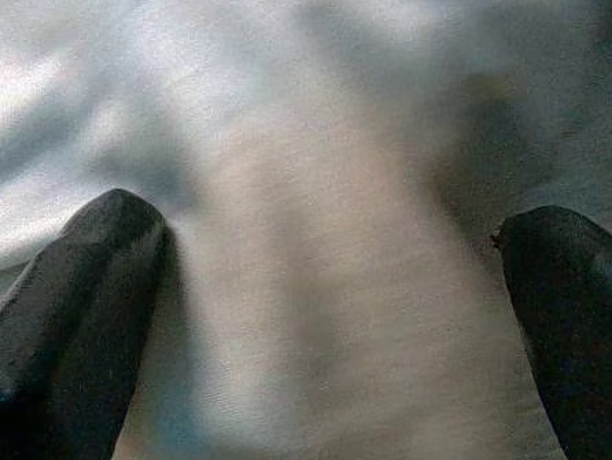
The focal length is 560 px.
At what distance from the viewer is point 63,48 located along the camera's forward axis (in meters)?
0.103

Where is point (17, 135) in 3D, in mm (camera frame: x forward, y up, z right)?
(106, 18, -56)

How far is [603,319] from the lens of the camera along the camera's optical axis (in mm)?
74

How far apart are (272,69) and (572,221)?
0.052 metres

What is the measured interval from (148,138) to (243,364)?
1.60 inches

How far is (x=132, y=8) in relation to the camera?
94mm

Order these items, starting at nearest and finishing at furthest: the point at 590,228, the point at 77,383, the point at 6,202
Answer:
the point at 77,383
the point at 590,228
the point at 6,202

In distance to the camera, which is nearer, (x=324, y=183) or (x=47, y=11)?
(x=324, y=183)

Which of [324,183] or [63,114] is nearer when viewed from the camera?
[324,183]

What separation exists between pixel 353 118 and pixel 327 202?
14 millimetres

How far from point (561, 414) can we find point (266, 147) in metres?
0.057

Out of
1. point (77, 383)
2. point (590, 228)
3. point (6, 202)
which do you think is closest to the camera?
point (77, 383)

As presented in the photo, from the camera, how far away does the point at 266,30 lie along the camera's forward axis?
87mm

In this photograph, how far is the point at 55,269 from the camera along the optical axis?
0.070 m

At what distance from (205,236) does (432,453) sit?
0.046 meters

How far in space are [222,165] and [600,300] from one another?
0.180ft

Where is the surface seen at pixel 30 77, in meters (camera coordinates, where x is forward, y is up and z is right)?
(0.107, 0.030, -0.054)

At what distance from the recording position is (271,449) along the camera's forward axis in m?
0.080

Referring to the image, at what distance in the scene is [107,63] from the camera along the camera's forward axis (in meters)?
0.097

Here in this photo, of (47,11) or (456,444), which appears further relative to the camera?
(47,11)

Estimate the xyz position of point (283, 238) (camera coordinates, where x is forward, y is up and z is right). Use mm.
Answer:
(81, -1, -3)

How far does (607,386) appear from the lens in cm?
7.3

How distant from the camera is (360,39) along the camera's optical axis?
0.089 m
